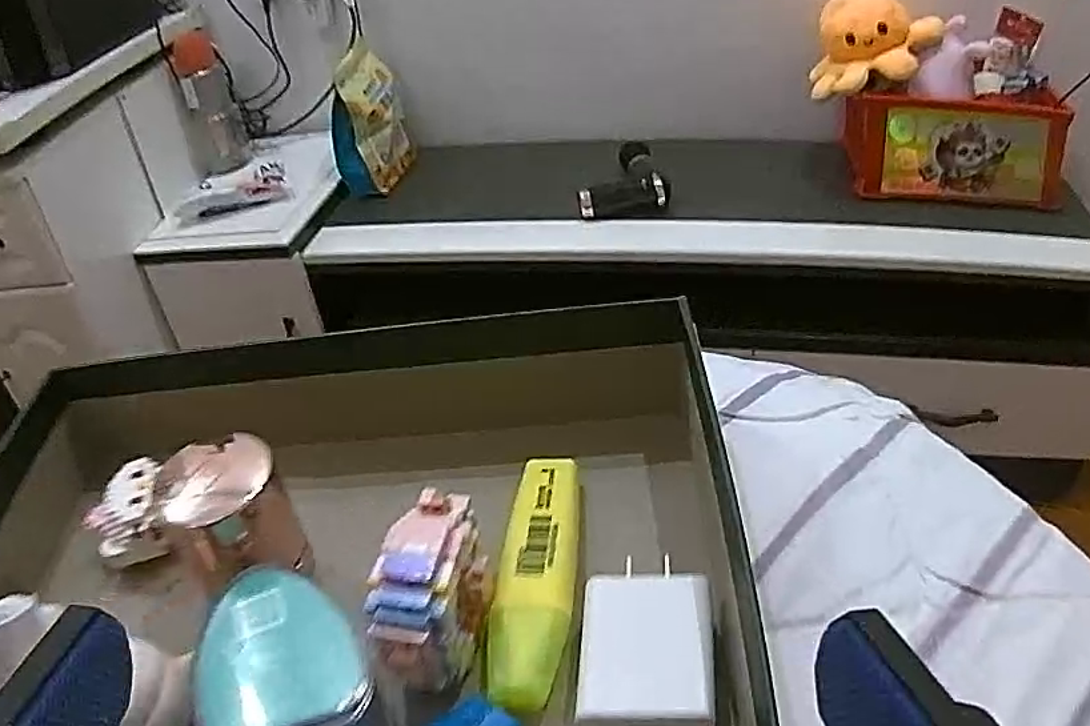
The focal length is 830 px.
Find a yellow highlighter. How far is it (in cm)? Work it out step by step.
Position in the image: (537, 584)
Edges: (495, 579), (578, 591)
Apparent size = √((578 - 495)² + (591 - 579)²) = 84 px
Actual size ≈ 2.7 cm
Distance from the camera = focal length × actual size / apparent size = 830 × 2.7 / 84 = 26.7 cm
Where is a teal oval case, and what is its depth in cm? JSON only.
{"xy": [271, 670], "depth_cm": 22.3}
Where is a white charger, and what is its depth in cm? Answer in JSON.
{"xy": [645, 660], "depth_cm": 22.2}
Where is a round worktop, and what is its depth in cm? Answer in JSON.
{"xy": [949, 537], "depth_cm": 25.4}
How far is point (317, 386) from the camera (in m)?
0.333
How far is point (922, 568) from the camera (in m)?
0.248
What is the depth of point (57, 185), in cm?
107.0
